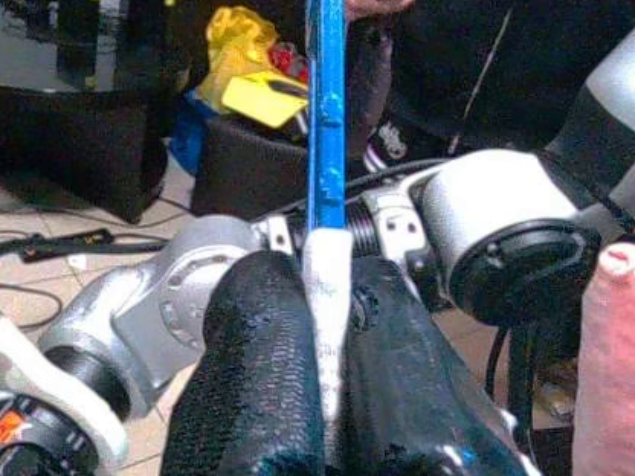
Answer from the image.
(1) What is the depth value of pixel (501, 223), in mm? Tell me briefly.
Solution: In this image, the depth of pixel (501, 223) is roughly 266 mm.
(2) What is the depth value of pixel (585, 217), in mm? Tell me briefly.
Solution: In this image, the depth of pixel (585, 217) is roughly 267 mm.
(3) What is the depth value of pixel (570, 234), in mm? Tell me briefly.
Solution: In this image, the depth of pixel (570, 234) is roughly 261 mm.
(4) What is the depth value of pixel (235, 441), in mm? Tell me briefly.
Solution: In this image, the depth of pixel (235, 441) is roughly 57 mm.
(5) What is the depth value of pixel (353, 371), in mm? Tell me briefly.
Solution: In this image, the depth of pixel (353, 371) is roughly 73 mm.
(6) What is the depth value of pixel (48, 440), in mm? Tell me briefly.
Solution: In this image, the depth of pixel (48, 440) is roughly 225 mm.
